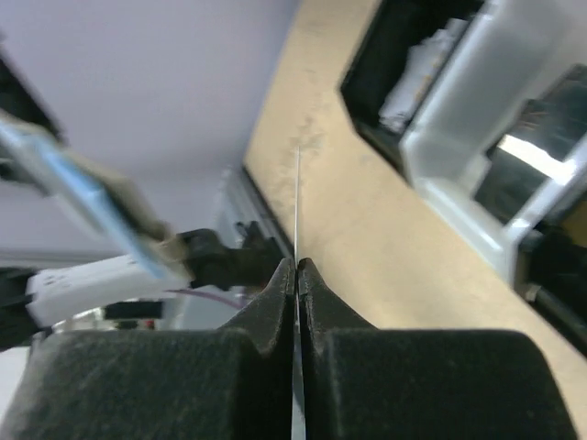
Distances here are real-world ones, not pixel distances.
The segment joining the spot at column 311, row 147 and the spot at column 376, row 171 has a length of 156 mm.
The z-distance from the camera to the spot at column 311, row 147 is 554 mm.
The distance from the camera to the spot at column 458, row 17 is 331 mm.
